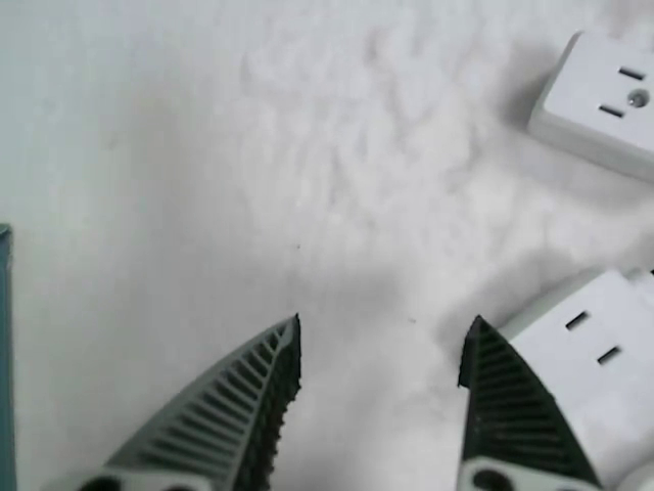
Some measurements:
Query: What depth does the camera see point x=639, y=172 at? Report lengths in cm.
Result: about 14.1 cm
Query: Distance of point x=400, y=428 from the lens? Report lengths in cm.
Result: about 15.4 cm
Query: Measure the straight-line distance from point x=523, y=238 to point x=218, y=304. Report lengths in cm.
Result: about 11.1 cm
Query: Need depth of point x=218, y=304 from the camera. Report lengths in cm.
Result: about 17.5 cm
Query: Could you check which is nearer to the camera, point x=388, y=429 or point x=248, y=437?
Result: point x=248, y=437
